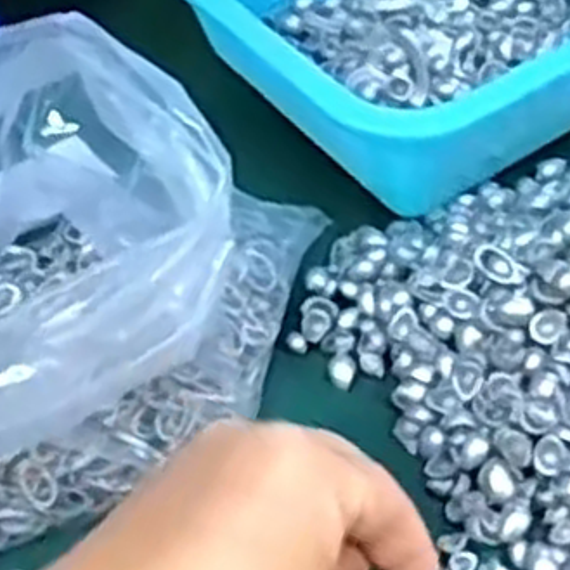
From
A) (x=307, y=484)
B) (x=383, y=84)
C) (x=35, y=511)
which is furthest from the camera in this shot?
(x=383, y=84)

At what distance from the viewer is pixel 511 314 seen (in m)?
0.390

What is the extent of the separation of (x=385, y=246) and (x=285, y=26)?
0.472 ft

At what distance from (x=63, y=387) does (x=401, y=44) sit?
239mm

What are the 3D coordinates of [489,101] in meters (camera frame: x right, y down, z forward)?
(0.067, -0.060, 0.397)

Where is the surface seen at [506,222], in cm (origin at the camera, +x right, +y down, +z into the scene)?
(7.6, -2.1, 41.7)

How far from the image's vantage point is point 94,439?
0.383 meters

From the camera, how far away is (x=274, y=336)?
1.375 feet

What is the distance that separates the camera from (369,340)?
418 millimetres

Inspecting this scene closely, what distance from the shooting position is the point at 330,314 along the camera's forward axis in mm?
425

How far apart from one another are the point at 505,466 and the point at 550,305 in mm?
56

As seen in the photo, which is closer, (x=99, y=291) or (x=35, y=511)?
(x=99, y=291)

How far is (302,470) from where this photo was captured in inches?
11.84

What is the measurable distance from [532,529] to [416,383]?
63 millimetres

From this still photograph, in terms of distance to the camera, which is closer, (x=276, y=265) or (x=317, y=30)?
(x=276, y=265)

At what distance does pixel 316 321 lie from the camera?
424mm

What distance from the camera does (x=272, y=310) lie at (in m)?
0.424

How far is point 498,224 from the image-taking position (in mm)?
417

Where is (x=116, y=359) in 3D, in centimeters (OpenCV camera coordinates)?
(-4.7, 2.1, 34.7)

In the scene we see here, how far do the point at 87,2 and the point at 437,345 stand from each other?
0.936 ft

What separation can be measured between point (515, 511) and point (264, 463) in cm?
9.8

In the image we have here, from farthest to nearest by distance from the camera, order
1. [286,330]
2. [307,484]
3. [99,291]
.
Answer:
1. [286,330]
2. [99,291]
3. [307,484]

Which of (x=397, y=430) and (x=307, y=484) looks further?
(x=397, y=430)
